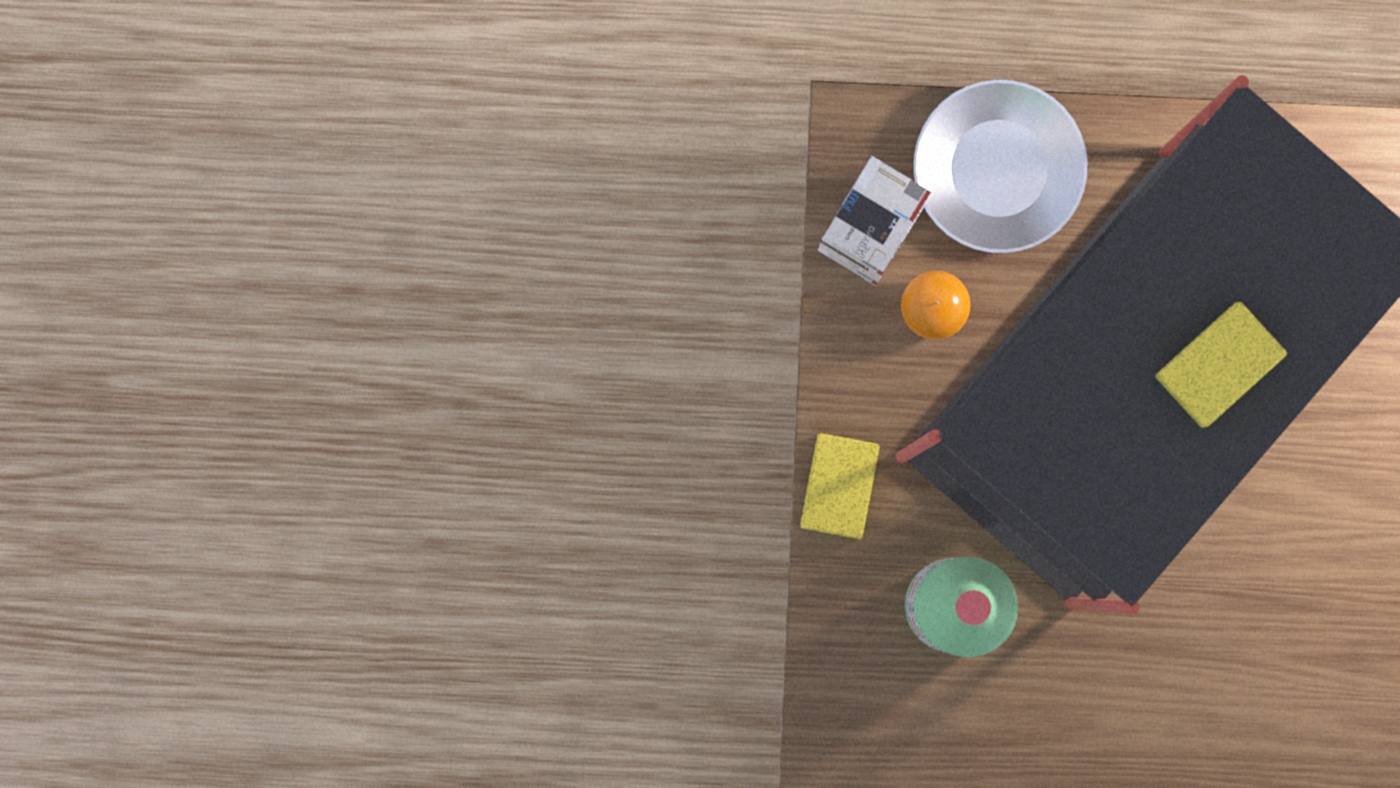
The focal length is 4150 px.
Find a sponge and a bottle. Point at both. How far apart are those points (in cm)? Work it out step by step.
Sponge: at (839, 486), depth ≈ 386.1 cm
Bottle: at (962, 606), depth ≈ 357.0 cm
Offset across the image ≈ 13.6 cm
Depth offset = 386.1 - 357.0 = 29.1 cm
Straight-line distance = sqrt(offset across the image^2 + depth offset^2) = sqrt(13.6^2 + 29.1^2) = 32.1 cm
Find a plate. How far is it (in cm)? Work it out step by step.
Pixel: (1001, 166)
Edges: (914, 166), (1086, 166)
Size in pixels = 1086 - 914 = 172 px
Physical size ≈ 16.1 cm
Depth = focal length * physical size / size in pixels = 4150 * 16.1 / 172 = 388.5 cm
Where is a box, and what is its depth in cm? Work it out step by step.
Pixel: (873, 221)
Edges: (843, 202), (903, 238)
Size in pixels = sqrt((903 - 843)^2 + (238 - 202)^2) = 70 px
Physical size ≈ 6.3 cm
Depth = focal length * physical size / size in pixels = 4150 * 6.3 / 70 = 373.5 cm
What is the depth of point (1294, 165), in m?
3.340
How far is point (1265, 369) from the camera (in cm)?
330.1
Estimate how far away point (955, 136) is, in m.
3.894
